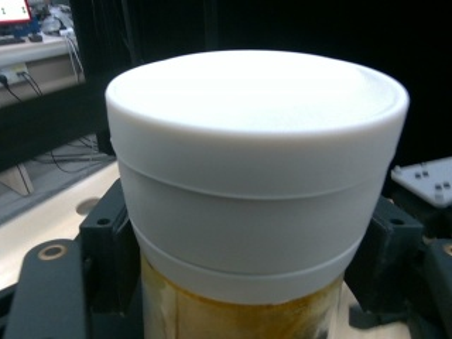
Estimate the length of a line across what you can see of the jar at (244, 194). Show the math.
Physical span ≈ 5.3 cm
Edge pixels: (125, 194), (379, 194)
Span in the image = 379 − 125 = 254 px
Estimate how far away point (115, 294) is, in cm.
7.7
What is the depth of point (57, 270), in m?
0.061
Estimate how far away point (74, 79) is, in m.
1.699
